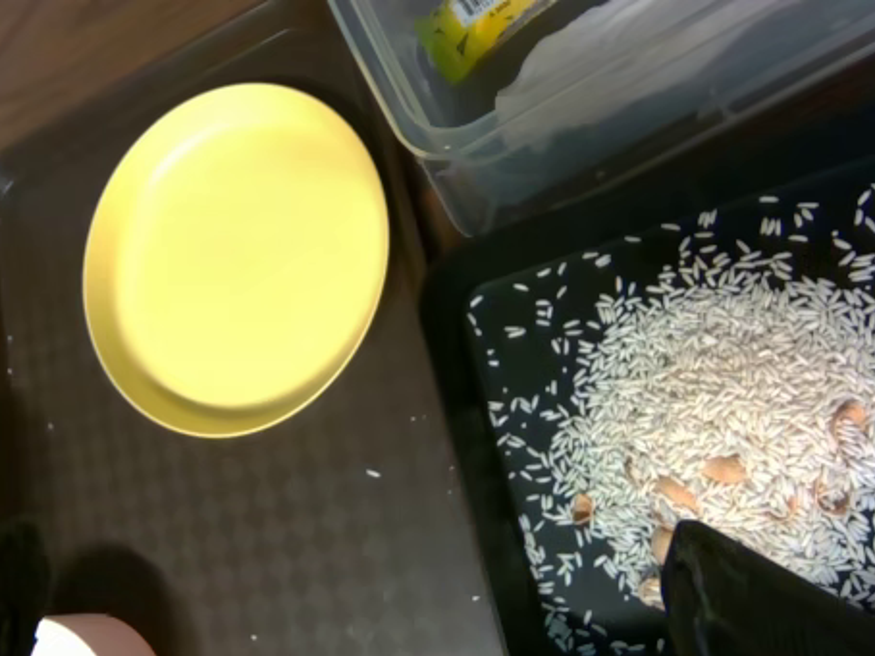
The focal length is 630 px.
I want a half-size crop that excludes the yellow plate located at [234, 263]. Which half do I discard, right or left?
Left
If a marble started at the yellow plate located at [234, 263] and rolled straight toward the left edge of the photo, would it cross the photo's centre line?
No
